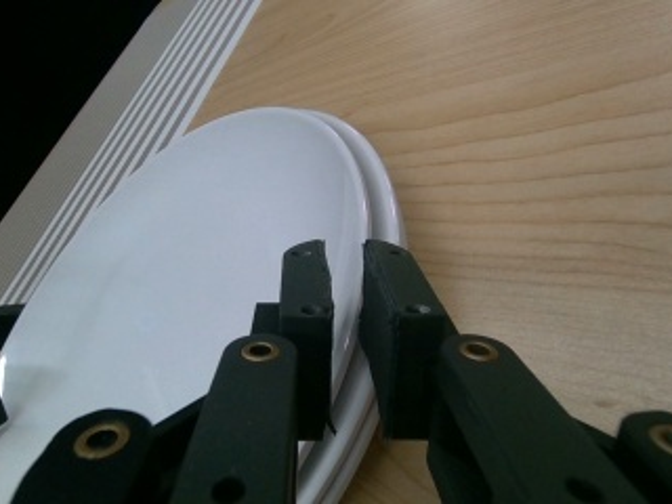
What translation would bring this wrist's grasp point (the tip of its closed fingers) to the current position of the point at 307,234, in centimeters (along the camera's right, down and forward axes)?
(-1.2, -1.3, 5.3)

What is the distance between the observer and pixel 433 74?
195 millimetres

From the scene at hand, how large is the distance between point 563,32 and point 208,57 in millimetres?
288

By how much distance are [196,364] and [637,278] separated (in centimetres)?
15.0

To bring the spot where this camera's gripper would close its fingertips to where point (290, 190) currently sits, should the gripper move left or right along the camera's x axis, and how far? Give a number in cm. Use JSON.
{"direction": "left", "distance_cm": 1.9}

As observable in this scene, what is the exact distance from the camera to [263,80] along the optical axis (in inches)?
11.32

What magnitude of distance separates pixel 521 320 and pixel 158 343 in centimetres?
15.0

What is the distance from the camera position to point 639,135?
130 millimetres

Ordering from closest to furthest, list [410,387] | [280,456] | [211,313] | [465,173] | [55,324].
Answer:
[280,456] < [410,387] < [465,173] < [211,313] < [55,324]

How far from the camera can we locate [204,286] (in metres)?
0.20

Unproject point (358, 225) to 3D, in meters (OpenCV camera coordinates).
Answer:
(0.006, -0.007, 0.125)

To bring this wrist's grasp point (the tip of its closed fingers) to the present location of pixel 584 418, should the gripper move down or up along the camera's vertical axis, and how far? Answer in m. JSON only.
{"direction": "down", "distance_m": 0.030}

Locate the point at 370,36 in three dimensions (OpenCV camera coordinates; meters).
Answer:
(0.018, -0.113, 0.241)

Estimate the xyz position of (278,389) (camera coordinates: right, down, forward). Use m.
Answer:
(-0.008, 0.019, 0.061)

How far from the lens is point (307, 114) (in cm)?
17.9

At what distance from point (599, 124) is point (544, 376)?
0.255 ft

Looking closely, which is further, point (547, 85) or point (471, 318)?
point (547, 85)

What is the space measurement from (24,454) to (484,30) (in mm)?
256

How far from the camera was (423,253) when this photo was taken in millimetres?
149

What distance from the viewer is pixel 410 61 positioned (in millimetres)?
209

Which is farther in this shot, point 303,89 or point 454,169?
point 303,89

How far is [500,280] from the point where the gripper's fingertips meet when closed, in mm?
47

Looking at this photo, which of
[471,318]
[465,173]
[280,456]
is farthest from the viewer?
[465,173]

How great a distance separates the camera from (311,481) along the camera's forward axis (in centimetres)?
8.9

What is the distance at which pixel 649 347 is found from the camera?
10.3cm

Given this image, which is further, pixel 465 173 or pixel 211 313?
pixel 211 313

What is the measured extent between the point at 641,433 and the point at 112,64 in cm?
73.1
